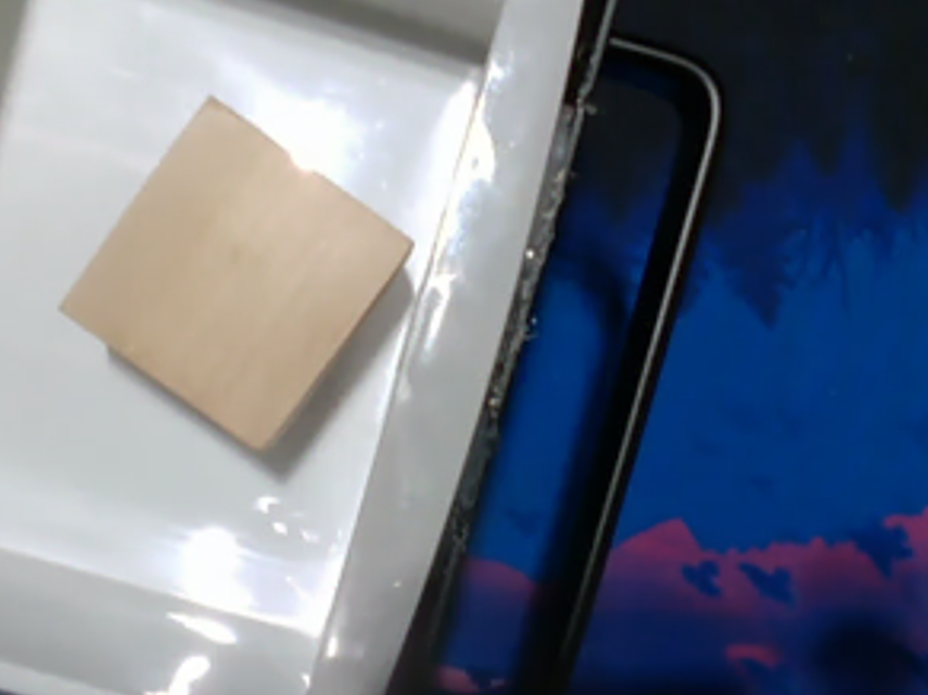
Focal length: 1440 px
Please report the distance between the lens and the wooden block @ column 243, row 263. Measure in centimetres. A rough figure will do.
The wooden block @ column 243, row 263 sits about 27 cm away.
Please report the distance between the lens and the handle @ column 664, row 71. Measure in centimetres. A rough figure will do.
The handle @ column 664, row 71 sits about 26 cm away.
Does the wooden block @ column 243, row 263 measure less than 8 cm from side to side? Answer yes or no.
Yes
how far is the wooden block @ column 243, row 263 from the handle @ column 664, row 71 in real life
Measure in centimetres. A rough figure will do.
Looks like 8 cm.
